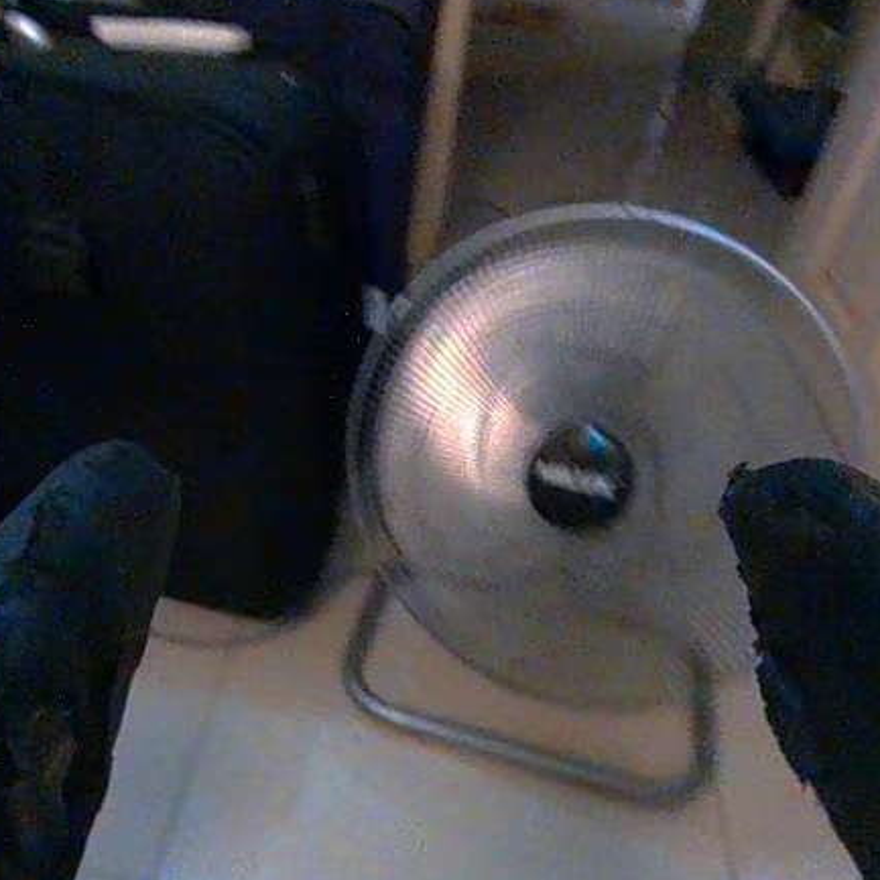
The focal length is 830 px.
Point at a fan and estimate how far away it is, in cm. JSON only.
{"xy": [588, 470], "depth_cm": 69.2}
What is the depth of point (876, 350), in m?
1.242
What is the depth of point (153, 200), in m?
0.645
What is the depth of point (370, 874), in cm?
75.9
